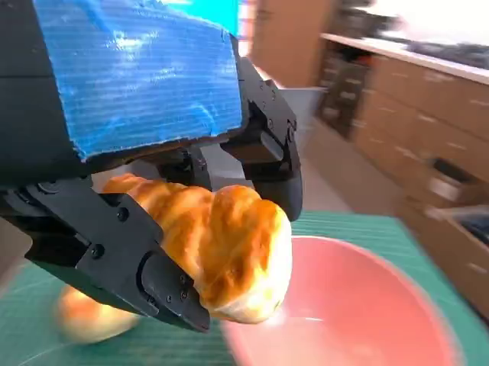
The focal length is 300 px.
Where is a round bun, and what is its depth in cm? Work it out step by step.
Position in the image: (87, 320)
Endpoints: (57, 307), (119, 333)
Apparent size = sqrt((119 - 57)^2 + (333 - 307)^2) = 67 px
True size: about 6.3 cm
Depth = focal length * true size / apparent size = 300 * 6.3 / 67 = 28.2 cm
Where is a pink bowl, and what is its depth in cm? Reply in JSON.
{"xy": [352, 312], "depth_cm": 32.2}
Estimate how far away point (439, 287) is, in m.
0.42
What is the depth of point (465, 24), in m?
1.70
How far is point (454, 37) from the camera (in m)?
1.76
